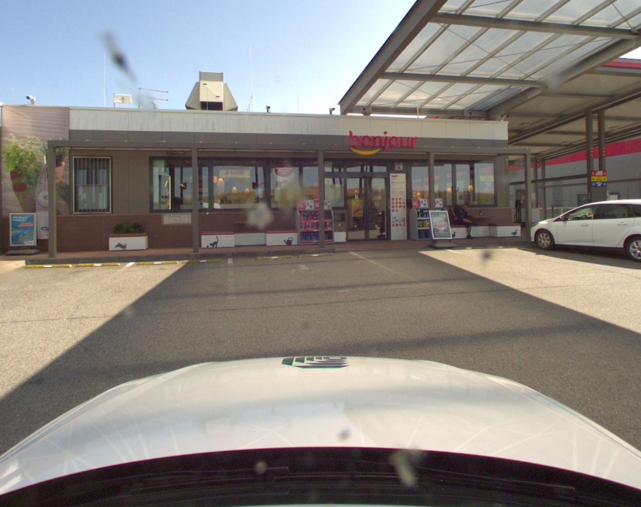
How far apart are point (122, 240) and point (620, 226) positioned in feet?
43.9

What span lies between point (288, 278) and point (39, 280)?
509 cm

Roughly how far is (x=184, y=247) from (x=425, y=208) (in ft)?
27.1

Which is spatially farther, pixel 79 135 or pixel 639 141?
pixel 639 141

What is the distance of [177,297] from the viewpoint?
663 cm

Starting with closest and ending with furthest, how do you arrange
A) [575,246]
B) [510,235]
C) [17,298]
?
1. [17,298]
2. [575,246]
3. [510,235]

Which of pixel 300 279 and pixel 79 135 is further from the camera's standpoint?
pixel 79 135

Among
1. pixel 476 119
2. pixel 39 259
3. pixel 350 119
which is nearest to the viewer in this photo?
pixel 39 259

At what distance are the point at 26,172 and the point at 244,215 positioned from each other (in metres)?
6.49

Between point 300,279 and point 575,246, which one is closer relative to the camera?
point 300,279

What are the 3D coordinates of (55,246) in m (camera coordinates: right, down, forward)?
(-7.07, -0.21, 10.37)

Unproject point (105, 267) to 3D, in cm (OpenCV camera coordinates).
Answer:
(-527, 31, 965)

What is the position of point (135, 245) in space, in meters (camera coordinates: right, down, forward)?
(-5.54, -0.28, 11.72)

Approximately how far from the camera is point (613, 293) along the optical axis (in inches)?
264

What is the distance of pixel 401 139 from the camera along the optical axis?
1228 centimetres

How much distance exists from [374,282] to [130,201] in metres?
8.51

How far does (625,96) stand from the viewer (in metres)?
17.0

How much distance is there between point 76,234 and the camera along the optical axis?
11774 millimetres

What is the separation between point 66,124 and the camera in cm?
1136

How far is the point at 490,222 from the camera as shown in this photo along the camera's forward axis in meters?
15.2

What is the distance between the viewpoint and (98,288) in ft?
24.5

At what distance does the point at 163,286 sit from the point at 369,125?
9306mm

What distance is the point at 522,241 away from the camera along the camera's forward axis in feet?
44.5
